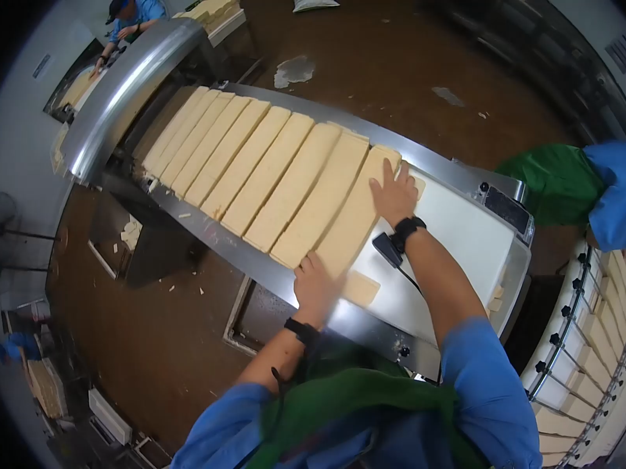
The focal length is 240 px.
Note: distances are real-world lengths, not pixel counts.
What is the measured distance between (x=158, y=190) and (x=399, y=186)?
32.02 inches

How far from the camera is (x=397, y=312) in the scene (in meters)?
0.517

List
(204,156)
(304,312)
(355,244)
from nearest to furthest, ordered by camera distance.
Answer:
(304,312)
(355,244)
(204,156)

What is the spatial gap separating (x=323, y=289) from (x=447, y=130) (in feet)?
6.565

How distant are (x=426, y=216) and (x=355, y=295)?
26.7cm

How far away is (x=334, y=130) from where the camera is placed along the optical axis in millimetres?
590

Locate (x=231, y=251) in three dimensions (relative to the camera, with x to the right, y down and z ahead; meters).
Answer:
(-0.222, 0.044, 0.630)

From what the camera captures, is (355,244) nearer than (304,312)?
No

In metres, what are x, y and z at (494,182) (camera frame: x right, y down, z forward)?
(0.525, -0.160, 0.544)

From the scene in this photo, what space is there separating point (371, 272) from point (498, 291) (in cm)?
77.9

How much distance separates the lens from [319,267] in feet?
1.704

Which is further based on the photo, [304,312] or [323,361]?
[323,361]

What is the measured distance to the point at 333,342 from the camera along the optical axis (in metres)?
0.525

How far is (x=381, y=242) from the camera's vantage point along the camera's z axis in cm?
45.3

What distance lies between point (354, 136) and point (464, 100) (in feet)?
7.422

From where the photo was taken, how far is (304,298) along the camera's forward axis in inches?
18.82

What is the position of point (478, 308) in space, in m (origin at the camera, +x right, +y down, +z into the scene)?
(0.239, 0.108, 0.278)

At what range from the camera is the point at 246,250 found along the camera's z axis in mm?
620

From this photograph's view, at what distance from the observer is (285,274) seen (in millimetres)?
583

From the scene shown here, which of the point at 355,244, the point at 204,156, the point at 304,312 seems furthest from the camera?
the point at 204,156

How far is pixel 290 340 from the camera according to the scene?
1.331 ft

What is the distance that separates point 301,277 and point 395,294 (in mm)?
222
